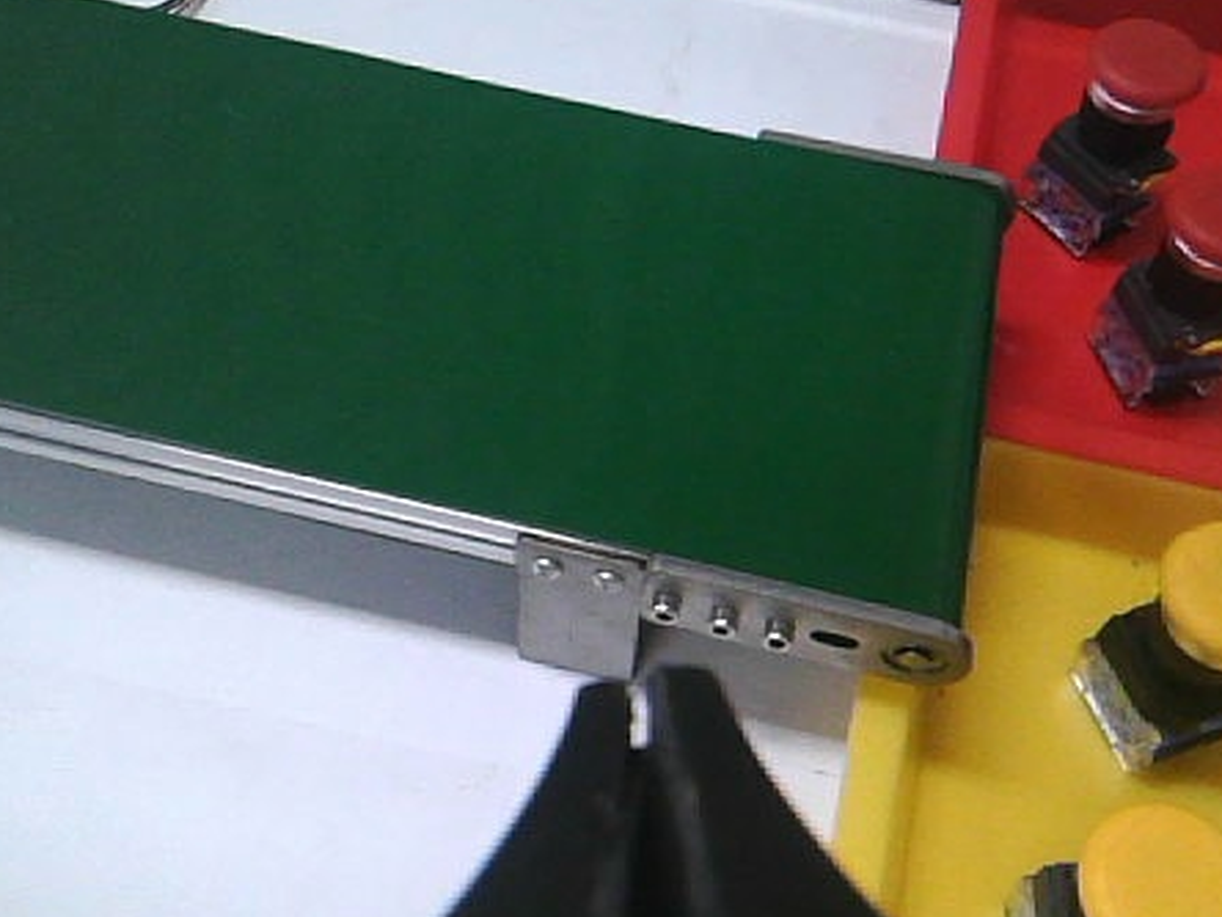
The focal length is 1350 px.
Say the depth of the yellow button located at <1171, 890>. Somewhere near 28.3 cm.
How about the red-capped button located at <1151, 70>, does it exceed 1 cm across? Yes
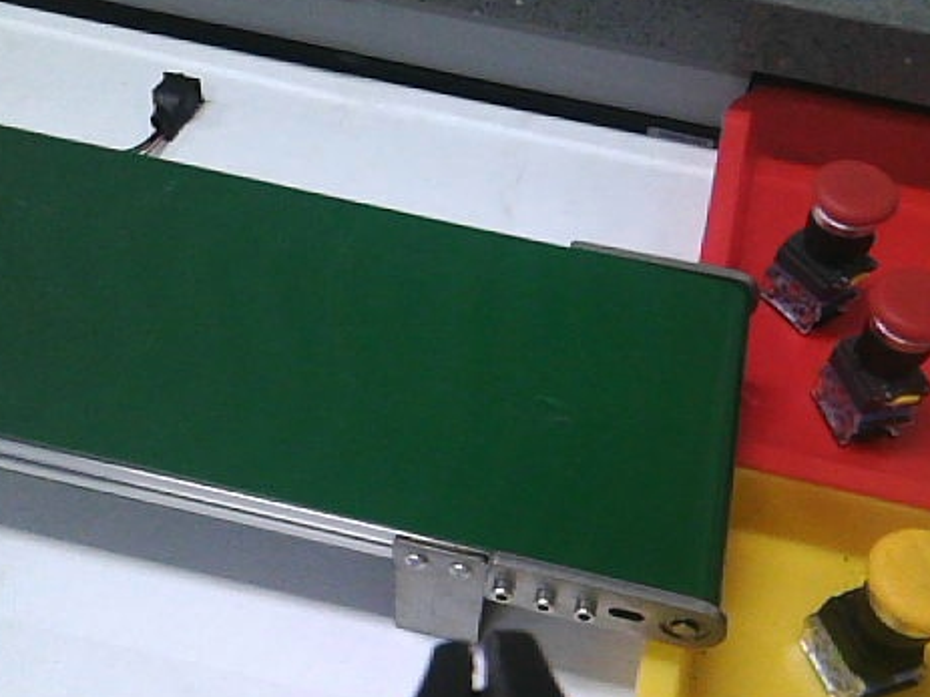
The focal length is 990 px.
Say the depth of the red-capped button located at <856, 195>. Somewhere near 42.6 cm.
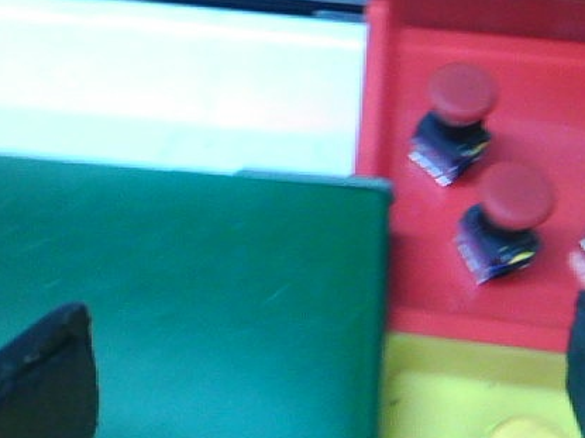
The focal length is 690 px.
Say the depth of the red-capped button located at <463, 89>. Somewhere near 37.4 cm.
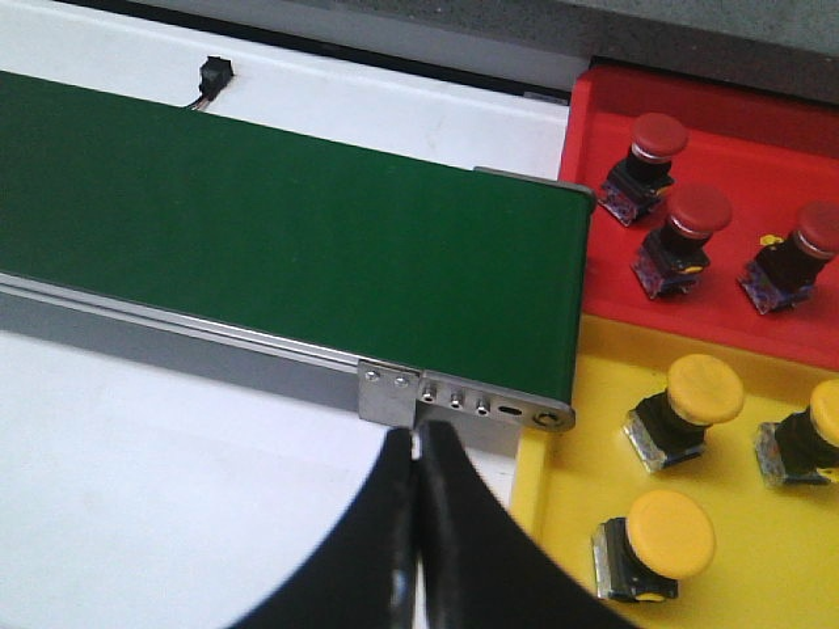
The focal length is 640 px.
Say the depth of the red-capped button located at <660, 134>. Somewhere near 42.7 cm.
